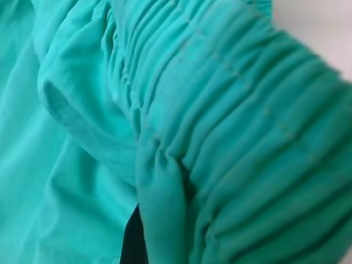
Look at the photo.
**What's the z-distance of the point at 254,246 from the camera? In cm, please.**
About 6.3 centimeters

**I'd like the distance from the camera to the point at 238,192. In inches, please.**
About 2.7 inches

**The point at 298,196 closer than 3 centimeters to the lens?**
Nope

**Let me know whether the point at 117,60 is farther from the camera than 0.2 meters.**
Nope

